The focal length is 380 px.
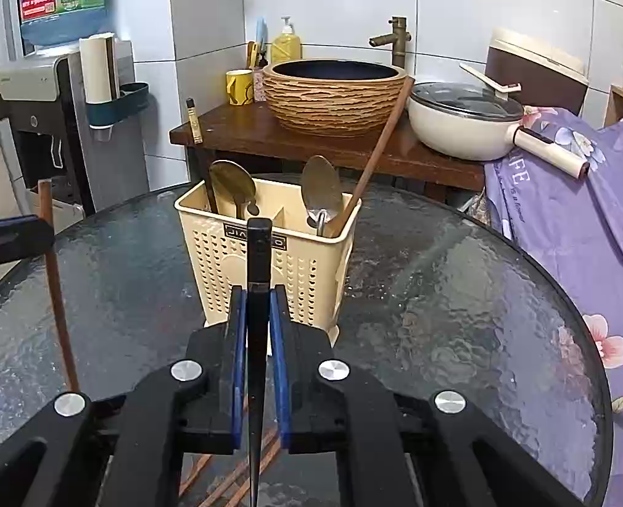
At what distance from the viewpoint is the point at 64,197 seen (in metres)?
0.932

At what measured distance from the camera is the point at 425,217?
0.602 meters

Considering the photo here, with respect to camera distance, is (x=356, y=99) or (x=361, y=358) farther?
(x=356, y=99)

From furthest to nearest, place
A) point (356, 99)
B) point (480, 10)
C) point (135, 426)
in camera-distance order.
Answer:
point (480, 10) → point (356, 99) → point (135, 426)

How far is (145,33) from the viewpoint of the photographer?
84.3 cm

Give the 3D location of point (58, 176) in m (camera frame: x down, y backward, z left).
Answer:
(-0.206, -0.917, 0.736)

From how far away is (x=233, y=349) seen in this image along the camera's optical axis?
3.60 inches

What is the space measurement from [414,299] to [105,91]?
0.818 metres

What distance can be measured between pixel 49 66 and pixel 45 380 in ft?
2.468

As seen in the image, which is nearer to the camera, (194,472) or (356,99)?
(194,472)

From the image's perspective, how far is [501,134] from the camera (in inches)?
27.47

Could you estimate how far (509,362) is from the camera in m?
0.361

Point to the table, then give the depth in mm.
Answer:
(440, 304), 437 mm

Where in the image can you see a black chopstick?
[257, 355]

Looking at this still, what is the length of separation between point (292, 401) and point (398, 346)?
1.080 ft

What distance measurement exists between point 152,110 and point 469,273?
95.3cm

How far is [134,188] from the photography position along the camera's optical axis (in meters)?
1.091

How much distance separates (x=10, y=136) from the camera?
0.852 m

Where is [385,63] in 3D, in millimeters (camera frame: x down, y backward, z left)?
(-589, -1088, -253)
